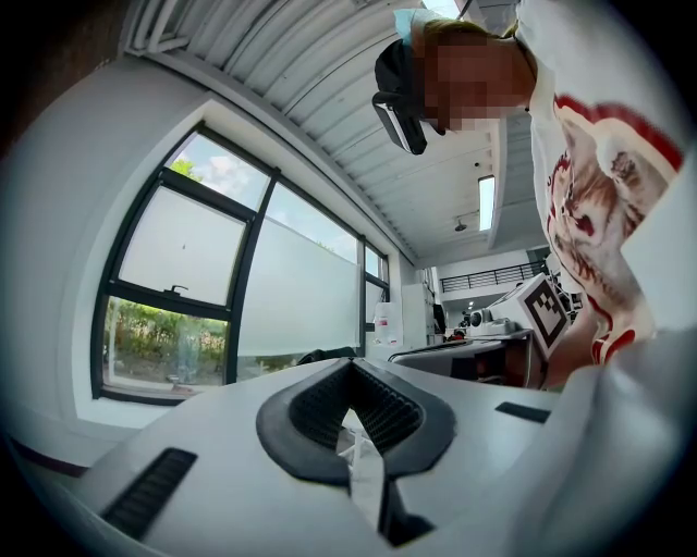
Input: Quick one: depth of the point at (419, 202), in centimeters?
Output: 251.4 cm
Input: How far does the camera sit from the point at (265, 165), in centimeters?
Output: 147.4 cm
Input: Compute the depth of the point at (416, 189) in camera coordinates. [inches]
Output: 88.9 in
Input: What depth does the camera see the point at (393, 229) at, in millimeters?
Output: 3204 mm
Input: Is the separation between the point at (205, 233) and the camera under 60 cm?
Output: no
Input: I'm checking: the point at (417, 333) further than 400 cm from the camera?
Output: no
